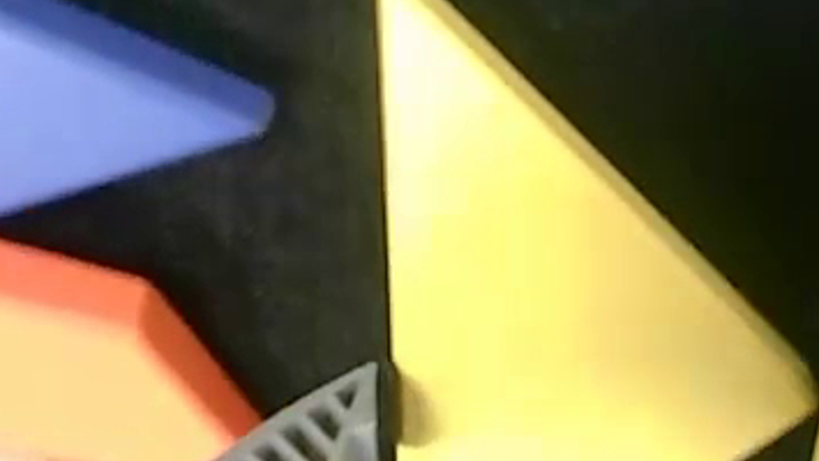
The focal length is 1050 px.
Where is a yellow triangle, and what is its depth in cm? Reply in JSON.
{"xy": [584, 367], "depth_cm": 11.8}
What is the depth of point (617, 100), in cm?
10.7
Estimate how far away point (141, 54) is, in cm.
10.2
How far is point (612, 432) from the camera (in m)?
0.122
